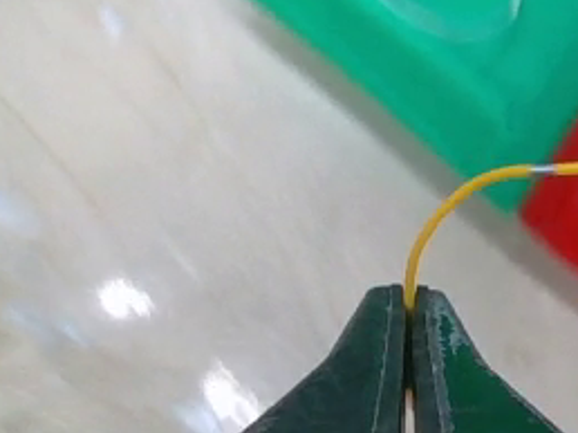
In the actual world, the surface at (348, 131) is how far from the surface at (101, 77) in cm? Leave out the unit. Answer: 8.6
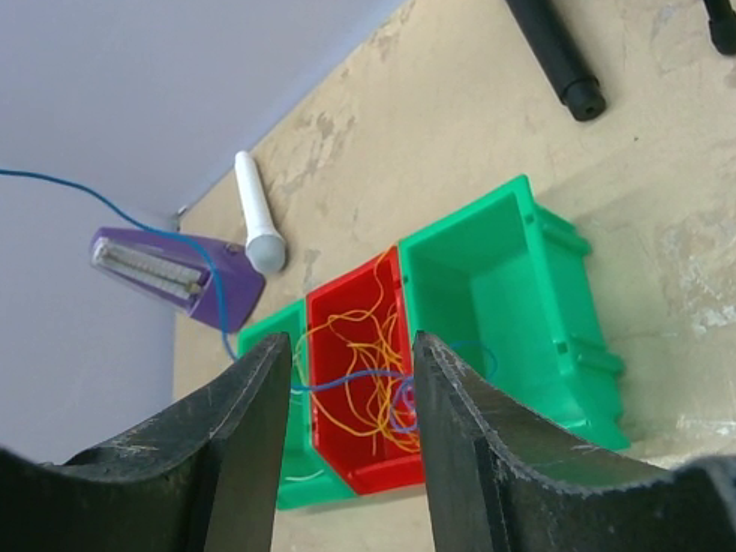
In the actual world, the surface at (63, 242) is how far from the surface at (492, 230) in cm? Leave out the unit. Answer: 76.2
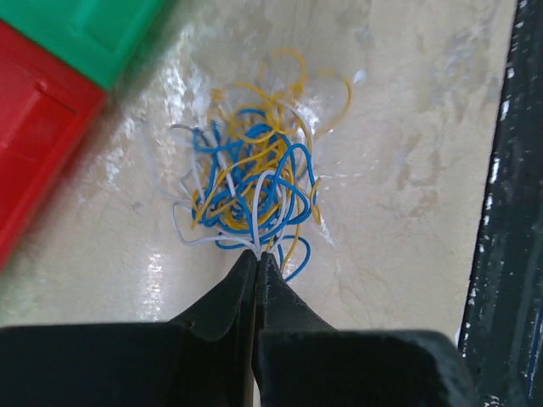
In the actual world, the surface at (484, 182) is how far from the surface at (193, 19) in cm? Leave out the unit. Answer: 22.4
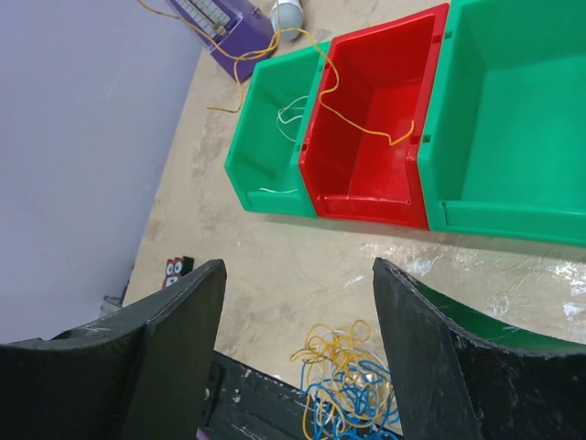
In the actual world, the surface at (545, 343) is how far from the surface at (256, 290) in cm? Leave out the unit. Answer: 40.0
